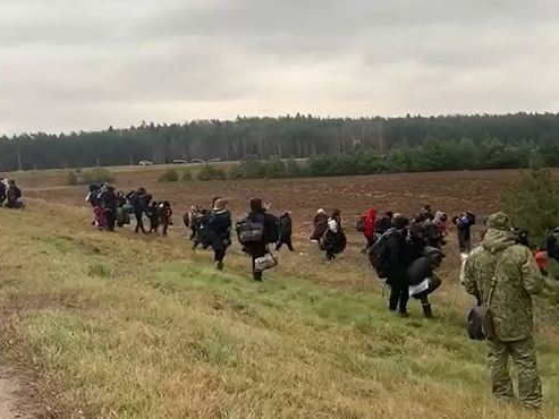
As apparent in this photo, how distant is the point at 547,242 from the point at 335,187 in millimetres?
48406

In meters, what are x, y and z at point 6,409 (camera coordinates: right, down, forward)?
(-1.95, 1.43, 6.31)

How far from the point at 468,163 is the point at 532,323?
69.7 metres

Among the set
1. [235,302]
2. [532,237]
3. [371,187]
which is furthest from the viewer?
[371,187]

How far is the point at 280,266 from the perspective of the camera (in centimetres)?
2152

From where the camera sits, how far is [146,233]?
93.4ft

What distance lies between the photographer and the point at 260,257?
1679 centimetres

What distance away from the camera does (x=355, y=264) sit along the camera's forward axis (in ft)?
76.0

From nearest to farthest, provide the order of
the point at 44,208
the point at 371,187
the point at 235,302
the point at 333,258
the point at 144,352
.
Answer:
the point at 144,352
the point at 235,302
the point at 333,258
the point at 44,208
the point at 371,187

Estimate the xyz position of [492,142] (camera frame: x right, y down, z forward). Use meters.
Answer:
(18.96, -6.00, 78.30)

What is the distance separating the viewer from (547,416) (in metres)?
8.16

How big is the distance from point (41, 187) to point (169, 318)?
70540 millimetres

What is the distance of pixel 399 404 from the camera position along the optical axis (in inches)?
289

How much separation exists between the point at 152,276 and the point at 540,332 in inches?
263

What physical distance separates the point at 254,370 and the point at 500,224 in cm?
276

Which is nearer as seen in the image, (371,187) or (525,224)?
(525,224)

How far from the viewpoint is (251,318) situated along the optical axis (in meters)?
11.9

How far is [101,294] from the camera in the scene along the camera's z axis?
1100cm

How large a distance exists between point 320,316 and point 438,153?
66.5 meters

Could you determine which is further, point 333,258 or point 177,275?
point 333,258

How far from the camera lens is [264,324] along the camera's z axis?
38.1 feet

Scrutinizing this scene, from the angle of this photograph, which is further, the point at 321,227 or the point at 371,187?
the point at 371,187

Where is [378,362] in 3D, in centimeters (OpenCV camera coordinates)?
(114, 178, 1021)
